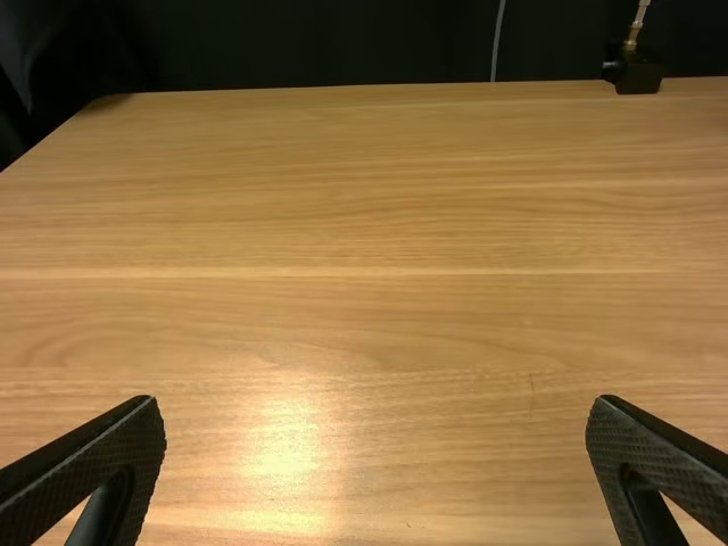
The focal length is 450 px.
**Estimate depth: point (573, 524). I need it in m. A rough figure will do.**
Looks like 0.19 m.

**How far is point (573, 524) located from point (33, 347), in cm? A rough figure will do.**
32 cm

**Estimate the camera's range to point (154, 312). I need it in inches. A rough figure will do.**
Approximately 12 in.

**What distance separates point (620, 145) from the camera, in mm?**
Roughly 427 mm.

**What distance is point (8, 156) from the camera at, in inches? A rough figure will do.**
22 in, roughly.

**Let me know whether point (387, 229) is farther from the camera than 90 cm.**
no

